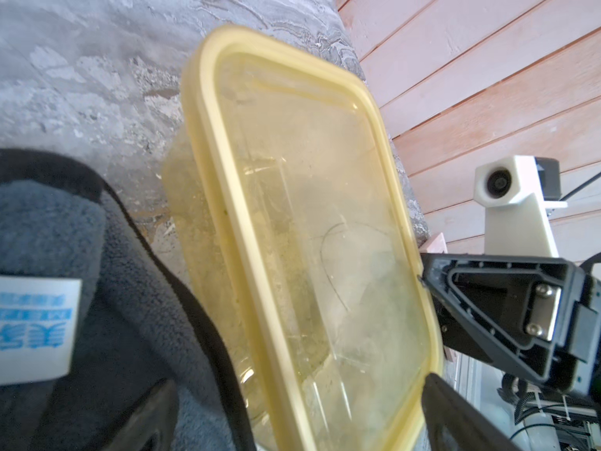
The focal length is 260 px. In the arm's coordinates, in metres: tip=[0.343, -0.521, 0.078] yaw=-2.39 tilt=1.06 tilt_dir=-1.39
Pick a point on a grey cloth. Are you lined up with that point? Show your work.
Grey cloth: at (36, 230)
Where the gripper would land if lowered vertically: (222, 374)
Gap right in the image ≈ -0.080 m
Gap up in the image ≈ 0.040 m
Image right, in the arm's axes = (cos(yaw), sin(yaw)) = (cos(-2.39), sin(-2.39)) = (-0.731, -0.683)
Image up, in the arm's axes = (-sin(yaw), cos(yaw)) = (0.683, -0.731)
Move = gap right * image right + gap up * image up = -0.080 * (-0.731, -0.683) + 0.040 * (0.683, -0.731) = (0.086, 0.025) m
Target = tip + move = (0.343, -0.521) + (0.086, 0.025) = (0.429, -0.496) m
Distance to move = sqrt(0.086^2 + 0.025^2) = 0.090 m
Lined up (within 0.02 m)? 0.090 >= 0.02, so no
